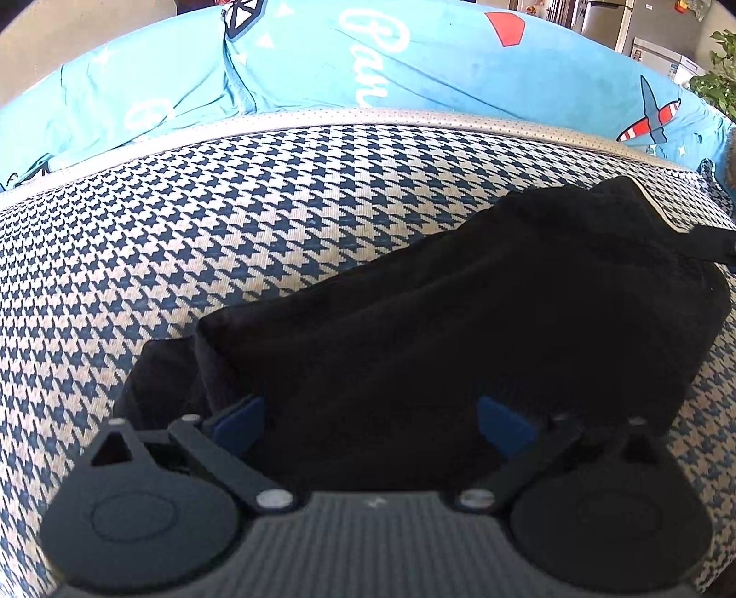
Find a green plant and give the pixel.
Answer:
(717,74)

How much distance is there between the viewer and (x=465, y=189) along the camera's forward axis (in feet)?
0.893

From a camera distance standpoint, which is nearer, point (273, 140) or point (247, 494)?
point (247, 494)

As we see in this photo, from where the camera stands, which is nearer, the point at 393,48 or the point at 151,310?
the point at 151,310

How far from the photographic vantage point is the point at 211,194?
0.259 m

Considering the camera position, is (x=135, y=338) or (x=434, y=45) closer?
(x=135, y=338)

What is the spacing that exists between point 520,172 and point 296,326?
26.8 cm

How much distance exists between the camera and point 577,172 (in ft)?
1.037

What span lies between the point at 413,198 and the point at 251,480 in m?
0.242

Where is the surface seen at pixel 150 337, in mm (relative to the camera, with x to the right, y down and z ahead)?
(-144, 13, 184)

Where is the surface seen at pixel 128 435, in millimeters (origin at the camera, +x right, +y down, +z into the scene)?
(-66, 32, 70)

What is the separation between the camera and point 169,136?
31.9 centimetres

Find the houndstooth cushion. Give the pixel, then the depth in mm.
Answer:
(183,239), 230 mm

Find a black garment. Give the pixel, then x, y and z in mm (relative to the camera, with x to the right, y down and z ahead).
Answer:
(460, 313), at (46, -2, 183)

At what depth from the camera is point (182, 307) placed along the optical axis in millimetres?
197

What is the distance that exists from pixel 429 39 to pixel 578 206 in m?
0.272

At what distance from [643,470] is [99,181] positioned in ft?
1.629

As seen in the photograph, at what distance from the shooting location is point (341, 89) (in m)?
0.335

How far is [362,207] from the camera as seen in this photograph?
0.252 m

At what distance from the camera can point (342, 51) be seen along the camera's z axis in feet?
0.999
